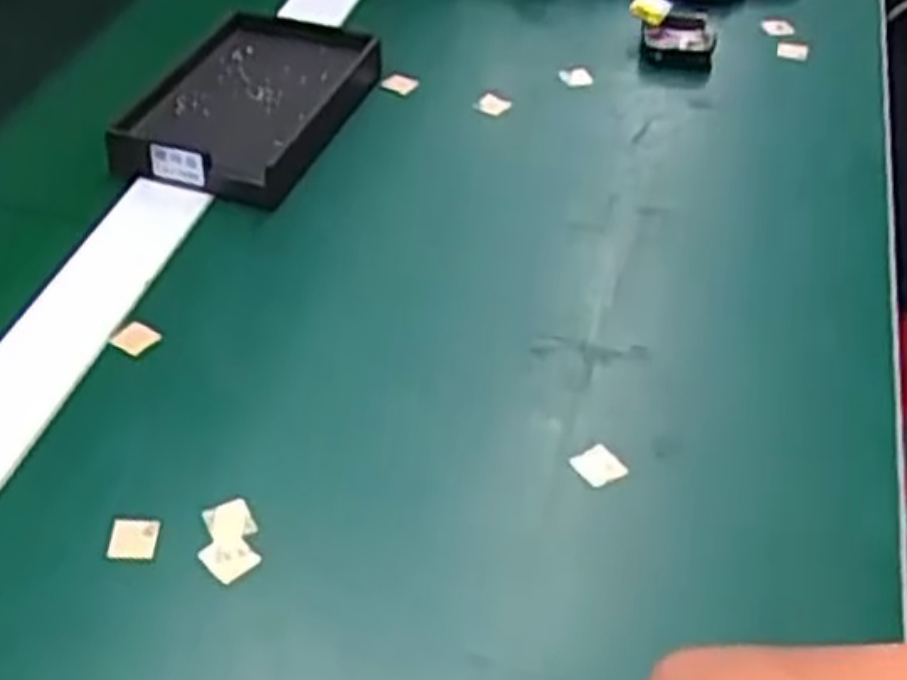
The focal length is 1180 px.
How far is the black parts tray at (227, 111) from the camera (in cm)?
59.7
